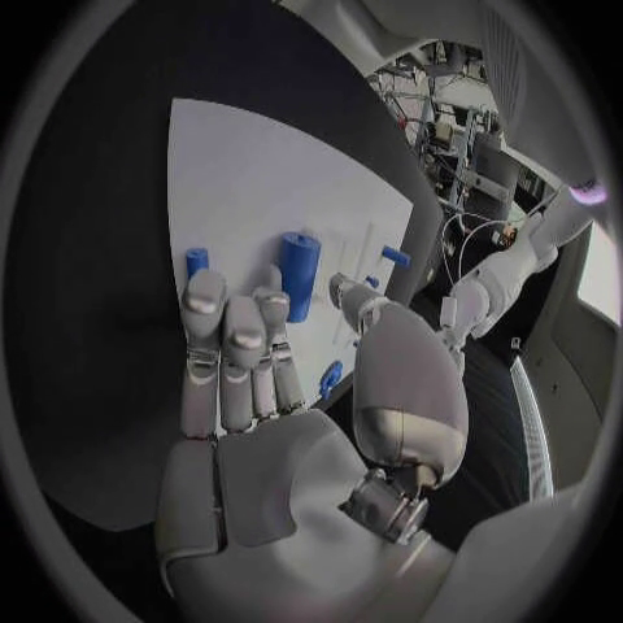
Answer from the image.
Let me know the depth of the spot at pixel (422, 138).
82.7 centimetres
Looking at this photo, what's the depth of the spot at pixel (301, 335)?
22.6 centimetres
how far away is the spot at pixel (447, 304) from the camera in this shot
27.6 centimetres
